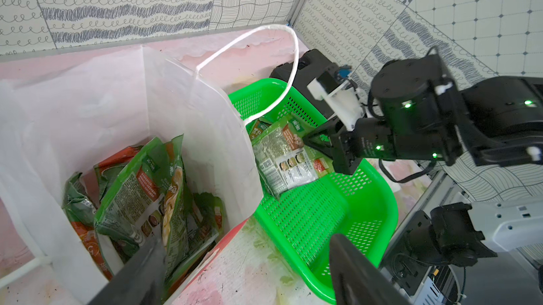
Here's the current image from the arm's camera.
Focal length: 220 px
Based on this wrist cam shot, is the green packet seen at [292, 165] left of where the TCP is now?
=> No.
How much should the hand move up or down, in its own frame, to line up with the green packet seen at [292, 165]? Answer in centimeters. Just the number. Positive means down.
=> 18.1
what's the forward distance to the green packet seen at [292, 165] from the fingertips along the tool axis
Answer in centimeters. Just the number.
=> 28.9
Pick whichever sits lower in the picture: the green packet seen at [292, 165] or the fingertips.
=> The fingertips.
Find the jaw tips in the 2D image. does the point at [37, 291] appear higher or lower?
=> Lower.
